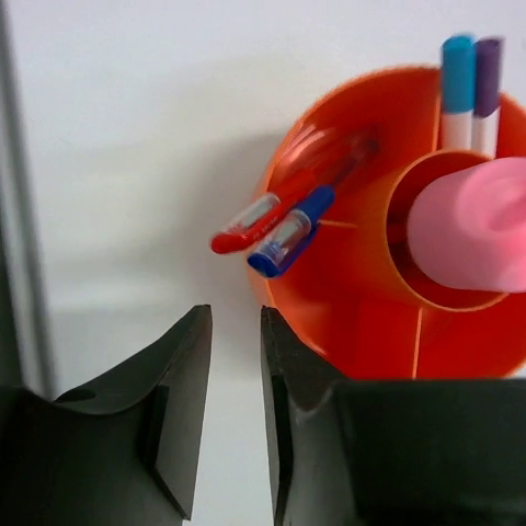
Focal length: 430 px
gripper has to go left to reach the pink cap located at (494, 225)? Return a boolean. False
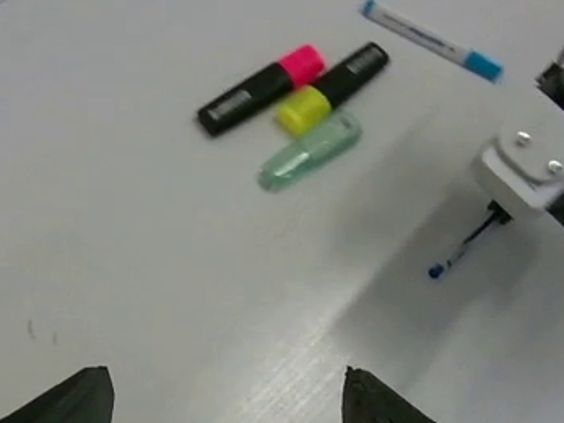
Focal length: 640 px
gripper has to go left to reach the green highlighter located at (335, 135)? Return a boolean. False
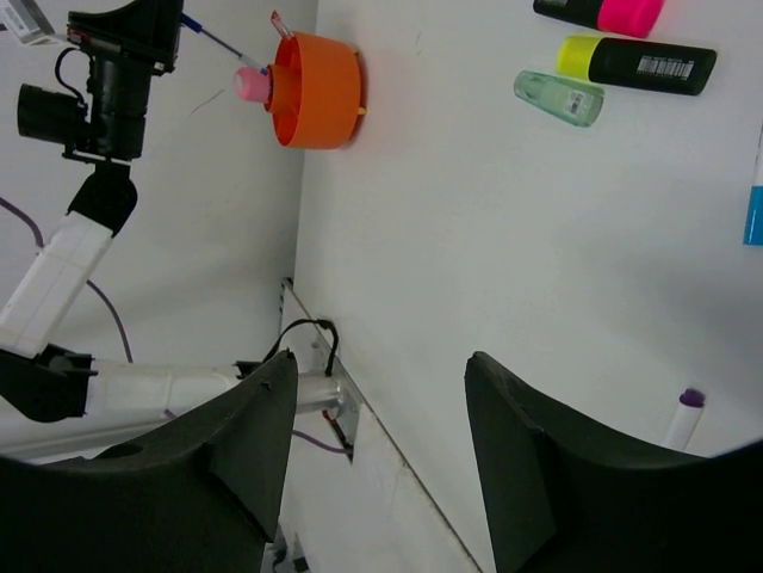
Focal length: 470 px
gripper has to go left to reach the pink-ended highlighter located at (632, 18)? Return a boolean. False
